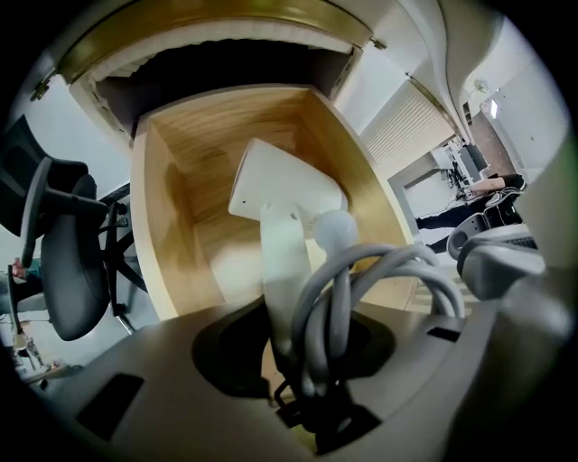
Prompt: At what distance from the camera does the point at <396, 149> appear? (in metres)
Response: 0.443 metres

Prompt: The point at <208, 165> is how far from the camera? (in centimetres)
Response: 17.4 centimetres

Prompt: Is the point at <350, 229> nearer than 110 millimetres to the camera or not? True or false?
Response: True

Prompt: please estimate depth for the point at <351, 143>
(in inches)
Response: 5.0 inches

